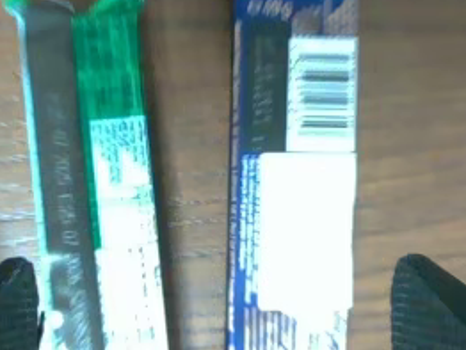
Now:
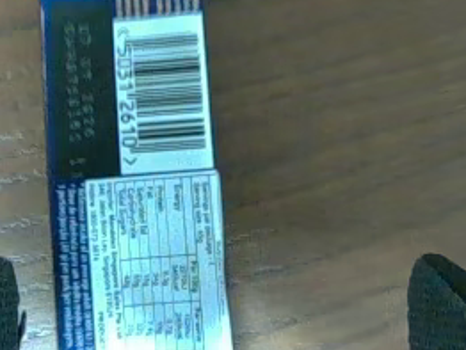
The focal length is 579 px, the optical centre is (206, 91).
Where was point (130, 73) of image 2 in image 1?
[299, 78]
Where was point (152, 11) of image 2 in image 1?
[319, 33]
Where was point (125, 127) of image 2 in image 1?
[292, 117]
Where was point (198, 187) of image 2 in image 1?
[341, 165]
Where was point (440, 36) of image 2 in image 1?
out of view
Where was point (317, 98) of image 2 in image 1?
[421, 111]
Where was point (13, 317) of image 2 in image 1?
on the gripper
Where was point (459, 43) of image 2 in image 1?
out of view
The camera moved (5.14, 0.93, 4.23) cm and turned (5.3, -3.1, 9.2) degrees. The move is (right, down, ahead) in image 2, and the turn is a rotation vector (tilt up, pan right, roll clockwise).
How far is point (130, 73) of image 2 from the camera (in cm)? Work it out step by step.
Same point in image 1: (299, 78)
Lens distortion: small
Without the rotation = (299, 78) rotated by (-5.3, 3.1, -9.2) degrees = (332, 114)
Parallax in x = 332 - 130 = 202 px
Pixels from centre = 332 - 206 = 126 px
Depth = (focal length × move right - pixels from centre × move ahead) / parallax = (579 × 5.14 - 126 × 4.23) / 202 = (2976.06 - 532.98) / 202 = 2443.08 / 202 = 12.1 cm
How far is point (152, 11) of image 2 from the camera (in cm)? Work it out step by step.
Same point in image 1: (319, 33)
Lens distortion: small
Without the rotation = (319, 33) rotated by (-5.3, 3.1, -9.2) degrees = (344, 66)
Parallax in x = 344 - 152 = 192 px
Pixels from centre = 344 - 206 = 138 px
Depth = (focal length × move right - pixels from centre × move ahead) / parallax = (579 × 5.14 - 138 × 4.23) / 192 = (2976.06 - 583.74) / 192 = 2392.32 / 192 = 12.5 cm
